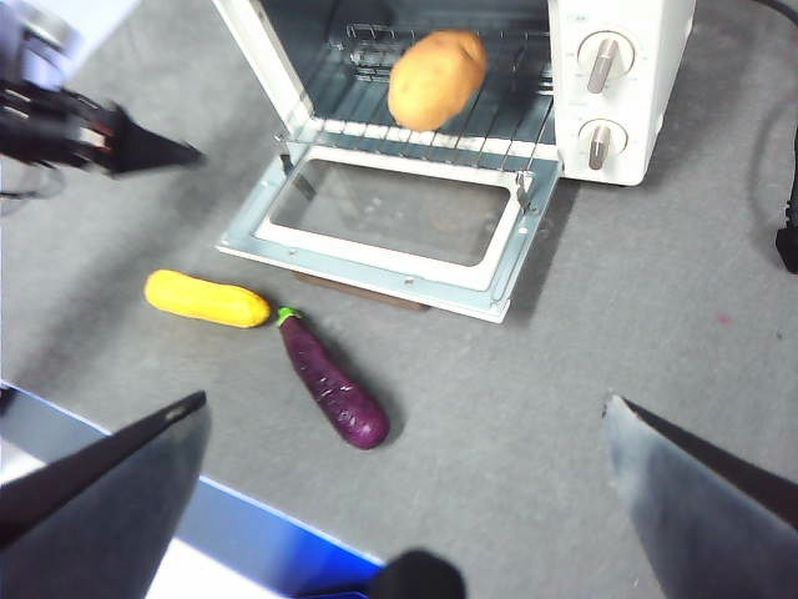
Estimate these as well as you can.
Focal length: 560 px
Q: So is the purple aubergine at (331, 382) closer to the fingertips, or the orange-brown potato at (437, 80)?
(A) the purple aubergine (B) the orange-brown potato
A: A
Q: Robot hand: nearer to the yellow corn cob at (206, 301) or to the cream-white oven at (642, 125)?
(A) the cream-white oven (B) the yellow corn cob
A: A
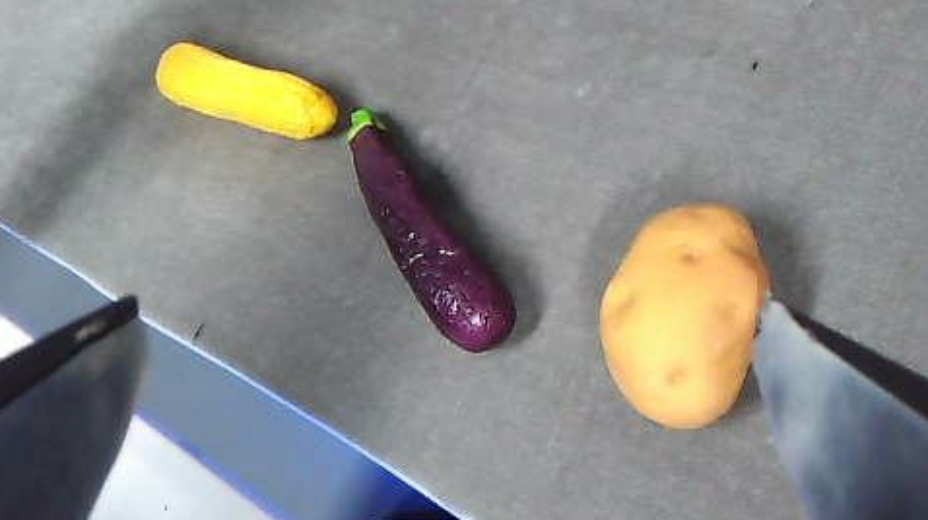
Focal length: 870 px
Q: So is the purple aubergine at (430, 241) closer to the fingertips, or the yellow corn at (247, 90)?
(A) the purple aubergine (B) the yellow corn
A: A
